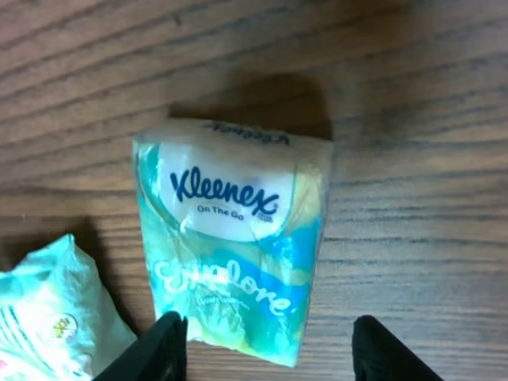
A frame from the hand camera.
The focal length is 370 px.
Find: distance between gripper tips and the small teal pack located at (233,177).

4cm.

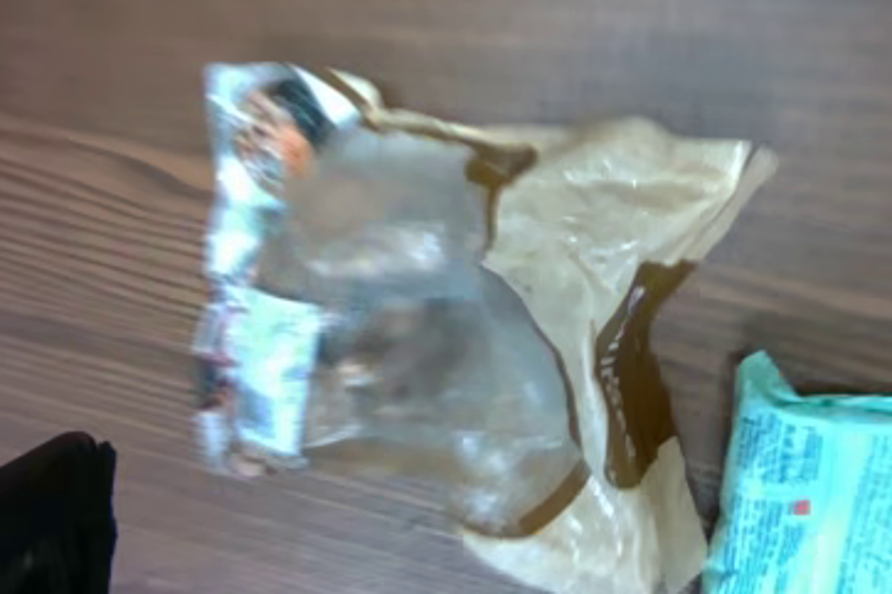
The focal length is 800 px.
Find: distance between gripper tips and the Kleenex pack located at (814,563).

21cm.

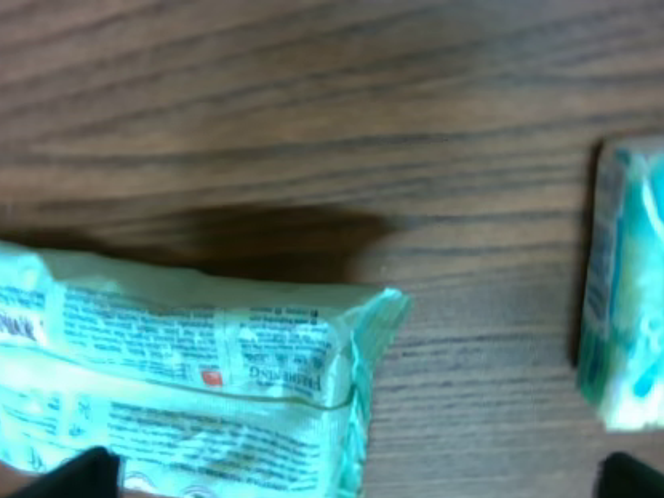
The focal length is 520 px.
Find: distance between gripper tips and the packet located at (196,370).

6cm.

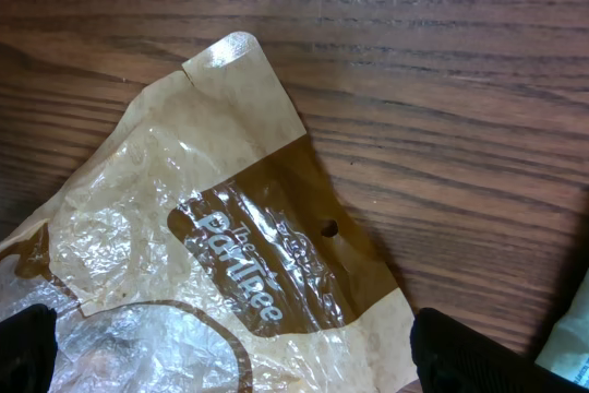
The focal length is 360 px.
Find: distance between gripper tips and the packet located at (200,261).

5cm.

